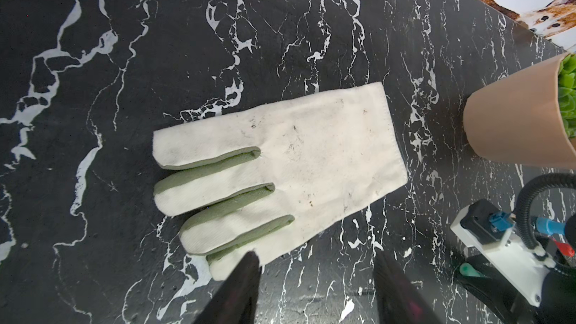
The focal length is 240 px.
Does a tool sliding straight from the potted plant to the white glove move toward the image's right edge? No.
If a tool must reach the potted plant from the side not facing the white glove, is that right or left, from the camera's view? Right.
